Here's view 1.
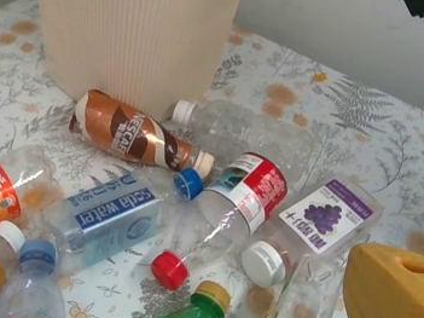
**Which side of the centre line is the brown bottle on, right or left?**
left

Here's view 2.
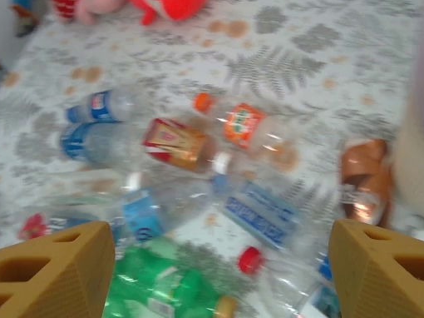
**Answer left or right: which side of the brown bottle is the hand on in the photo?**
left

